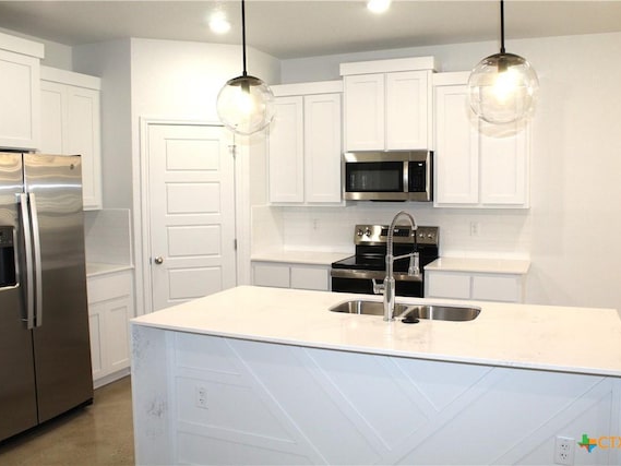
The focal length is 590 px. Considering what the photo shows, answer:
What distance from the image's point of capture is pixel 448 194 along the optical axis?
179 inches

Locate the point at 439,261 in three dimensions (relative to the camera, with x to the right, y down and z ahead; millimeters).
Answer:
(1007, 222, 4563)

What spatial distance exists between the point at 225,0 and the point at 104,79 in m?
1.46

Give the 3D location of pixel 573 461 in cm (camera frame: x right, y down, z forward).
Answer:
(99, 86, 219)

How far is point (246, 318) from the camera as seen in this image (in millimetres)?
2745

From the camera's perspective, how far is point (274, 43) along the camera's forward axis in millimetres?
4733

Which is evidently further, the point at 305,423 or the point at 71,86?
the point at 71,86

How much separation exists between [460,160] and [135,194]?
8.20 feet

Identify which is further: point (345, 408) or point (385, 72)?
point (385, 72)

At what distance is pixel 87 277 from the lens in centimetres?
415

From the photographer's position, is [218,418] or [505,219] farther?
[505,219]

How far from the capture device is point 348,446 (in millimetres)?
2562

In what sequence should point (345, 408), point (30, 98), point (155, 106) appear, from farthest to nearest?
point (155, 106) > point (30, 98) > point (345, 408)

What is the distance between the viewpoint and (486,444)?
7.65ft

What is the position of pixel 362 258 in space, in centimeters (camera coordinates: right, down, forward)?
(44, 21, 489)

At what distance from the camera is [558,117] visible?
4483 millimetres

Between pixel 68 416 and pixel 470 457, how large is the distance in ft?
8.90

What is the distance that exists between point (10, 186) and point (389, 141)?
2.67 metres

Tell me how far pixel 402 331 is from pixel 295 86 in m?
3.00

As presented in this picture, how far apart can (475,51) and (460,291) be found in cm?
194

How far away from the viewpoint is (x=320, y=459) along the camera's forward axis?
263cm

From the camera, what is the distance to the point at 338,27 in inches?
168

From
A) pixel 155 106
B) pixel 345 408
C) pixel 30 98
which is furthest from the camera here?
pixel 155 106
